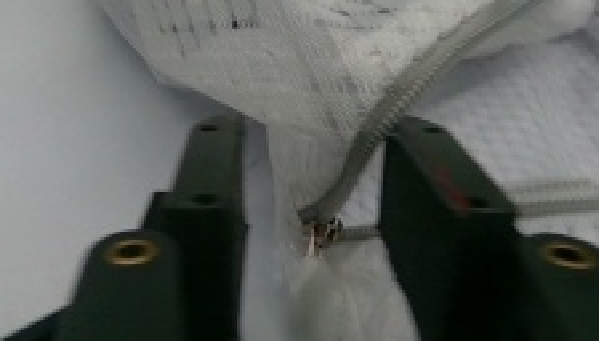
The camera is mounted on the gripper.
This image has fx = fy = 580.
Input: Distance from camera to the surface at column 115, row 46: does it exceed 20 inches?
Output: No.
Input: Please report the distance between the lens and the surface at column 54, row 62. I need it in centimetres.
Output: Roughly 21.5 centimetres.
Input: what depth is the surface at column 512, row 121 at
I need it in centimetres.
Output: Roughly 20.5 centimetres.
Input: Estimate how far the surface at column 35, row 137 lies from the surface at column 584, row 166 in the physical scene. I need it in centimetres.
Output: Roughly 18.2 centimetres.
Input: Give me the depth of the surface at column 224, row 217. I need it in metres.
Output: Roughly 0.077 metres.
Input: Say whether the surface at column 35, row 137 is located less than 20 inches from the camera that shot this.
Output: Yes.
